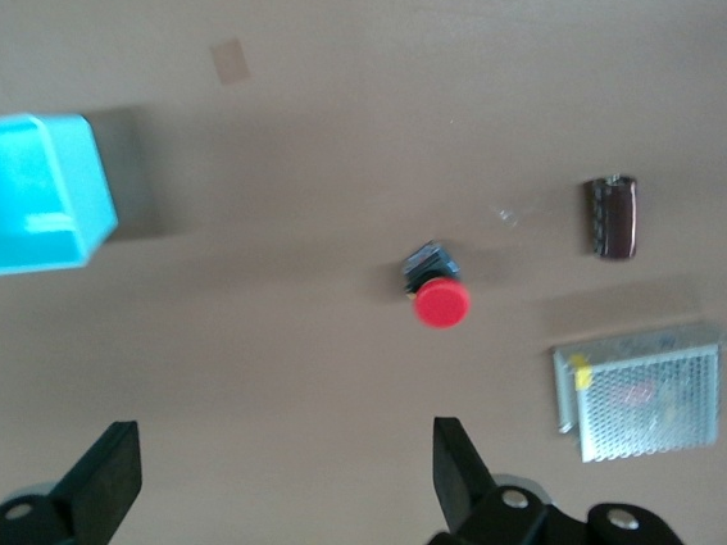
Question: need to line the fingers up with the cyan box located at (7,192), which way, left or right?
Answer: left

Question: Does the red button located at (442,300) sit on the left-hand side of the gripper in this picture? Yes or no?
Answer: No

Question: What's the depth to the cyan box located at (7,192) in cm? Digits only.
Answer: 42.0

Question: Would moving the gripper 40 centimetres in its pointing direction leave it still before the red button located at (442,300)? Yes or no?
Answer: No

